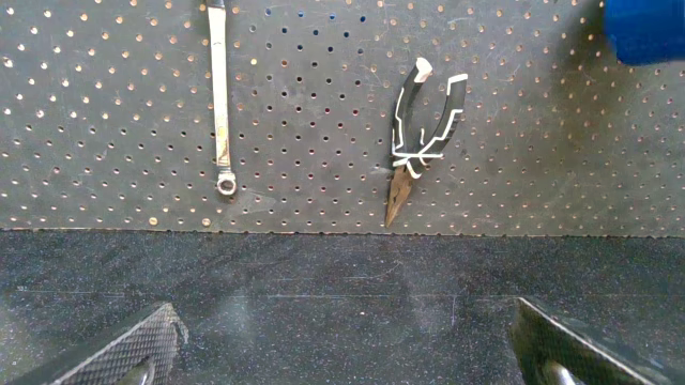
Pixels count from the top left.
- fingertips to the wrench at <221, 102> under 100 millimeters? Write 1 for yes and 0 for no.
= 0
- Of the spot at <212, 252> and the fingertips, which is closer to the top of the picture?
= the spot at <212, 252>
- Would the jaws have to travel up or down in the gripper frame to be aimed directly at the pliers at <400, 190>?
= down
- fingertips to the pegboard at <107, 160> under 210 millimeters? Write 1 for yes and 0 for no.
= 0
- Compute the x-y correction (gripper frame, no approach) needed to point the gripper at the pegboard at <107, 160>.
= left 227 millimeters / down 42 millimeters
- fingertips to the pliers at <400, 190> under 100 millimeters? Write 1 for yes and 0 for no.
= 0
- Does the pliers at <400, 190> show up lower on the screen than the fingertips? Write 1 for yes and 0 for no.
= 0
